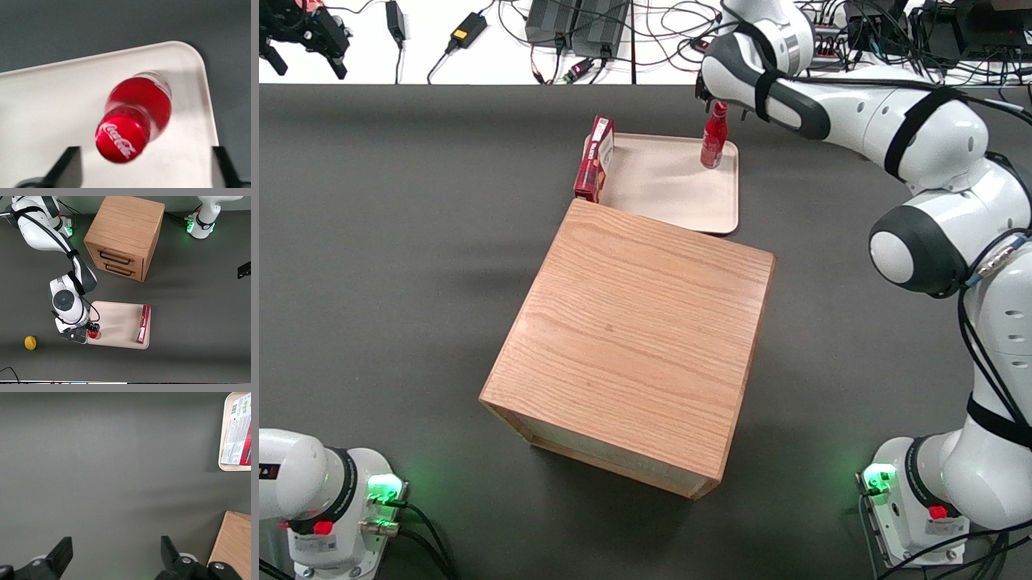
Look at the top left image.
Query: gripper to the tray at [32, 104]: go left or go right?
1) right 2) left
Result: 2)
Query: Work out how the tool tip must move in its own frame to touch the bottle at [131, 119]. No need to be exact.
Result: Left by 6 mm, then up by 19 mm, then forward by 5 mm.
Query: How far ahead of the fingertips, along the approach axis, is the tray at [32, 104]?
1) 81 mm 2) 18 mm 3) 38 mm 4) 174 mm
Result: 4)
